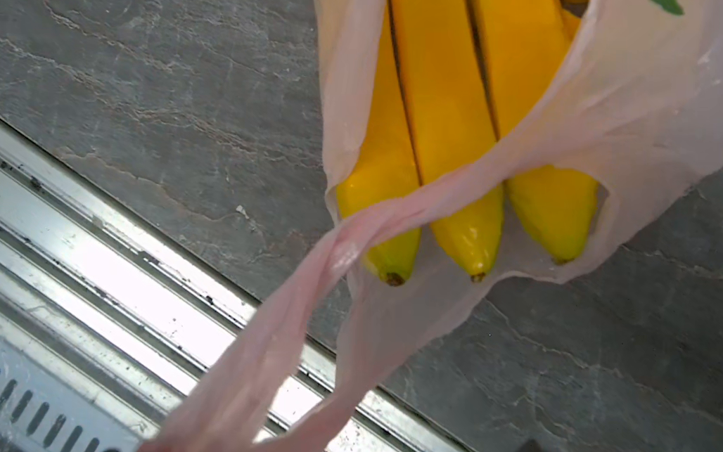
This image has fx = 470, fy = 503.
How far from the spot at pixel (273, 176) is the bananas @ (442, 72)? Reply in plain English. Roughly 12.8 cm.
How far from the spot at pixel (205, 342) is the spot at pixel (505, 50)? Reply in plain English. Roughly 20.4 cm.
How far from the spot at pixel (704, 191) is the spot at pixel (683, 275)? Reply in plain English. Roughly 4.8 cm.
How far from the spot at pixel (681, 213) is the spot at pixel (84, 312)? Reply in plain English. Roughly 34.5 cm.
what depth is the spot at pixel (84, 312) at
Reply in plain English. Maybe 25.6 cm.
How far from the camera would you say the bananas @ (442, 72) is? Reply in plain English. Estimated at 16.9 cm.
